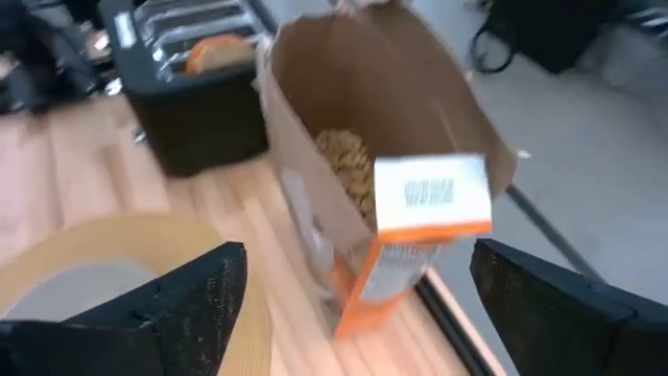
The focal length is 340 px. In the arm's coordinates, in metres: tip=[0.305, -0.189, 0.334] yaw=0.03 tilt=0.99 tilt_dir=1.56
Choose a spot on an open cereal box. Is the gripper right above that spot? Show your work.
Open cereal box: at (386, 166)
Going straight down, the gripper lands: below the picture
Gap right in the picture ≈ 0.022 m
Gap up in the picture ≈ 0.066 m
Picture right, in the arm's axes = (cos(yaw), sin(yaw)) = (cos(0.03), sin(0.03)) = (1.000, 0.030)
Picture up, in the arm's axes = (-sin(yaw), cos(yaw)) = (-0.030, 1.000)
Move = gap right × picture right + gap up × picture up = 0.022 × (1.000, 0.030) + 0.066 × (-0.030, 1.000) = (0.020, 0.067) m
New position = tip + move = (0.305, -0.189) + (0.020, 0.067) = (0.325, -0.122) m
Distance to move = √(0.020² + 0.067²) = 0.070 m
Lined up (within 0.02 m)? 0.070 ≥ 0.02, so no
